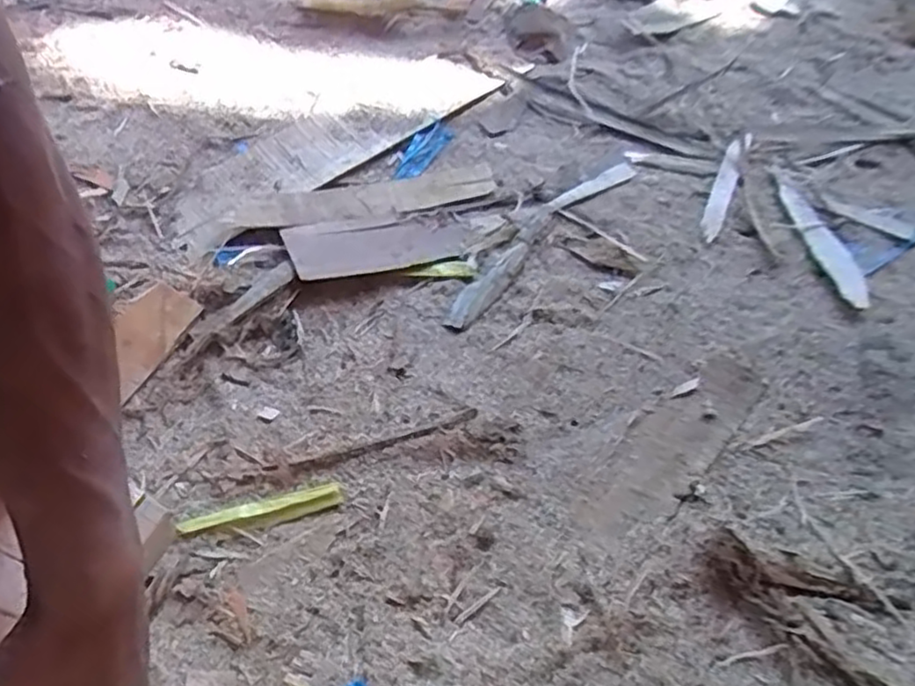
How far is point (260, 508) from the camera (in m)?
0.526
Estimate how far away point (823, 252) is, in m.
0.666
